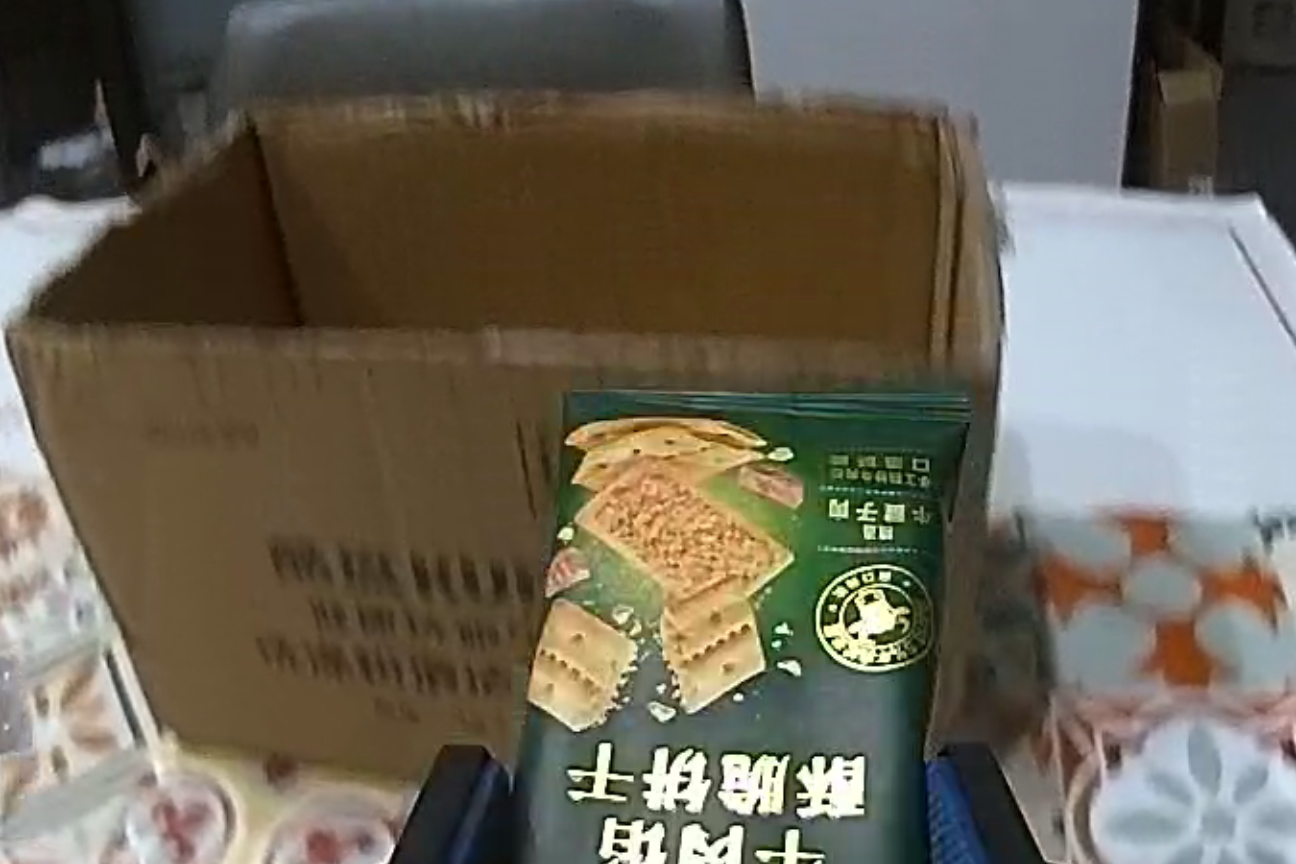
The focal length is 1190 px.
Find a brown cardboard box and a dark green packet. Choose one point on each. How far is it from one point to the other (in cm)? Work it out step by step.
Brown cardboard box: at (294, 392), depth: about 23.9 cm
Dark green packet: at (720, 816), depth: about 11.0 cm
Offset across the image: about 10.1 cm
Depth offset = 23.9 - 11.0 = 12.9 cm
Straight-line distance = sqrt(offset across the image^2 + depth offset^2) = sqrt(10.1^2 + 12.9^2) = 16.4 cm
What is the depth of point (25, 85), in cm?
220.7
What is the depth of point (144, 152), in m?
1.613
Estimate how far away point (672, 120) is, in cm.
34.2
